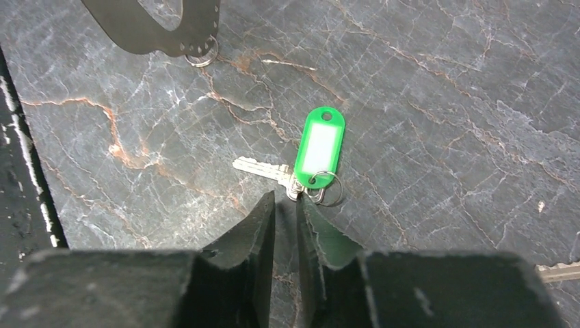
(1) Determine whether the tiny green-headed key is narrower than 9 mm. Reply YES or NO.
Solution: NO
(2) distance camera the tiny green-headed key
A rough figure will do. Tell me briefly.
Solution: The camera is 161 mm from the tiny green-headed key.
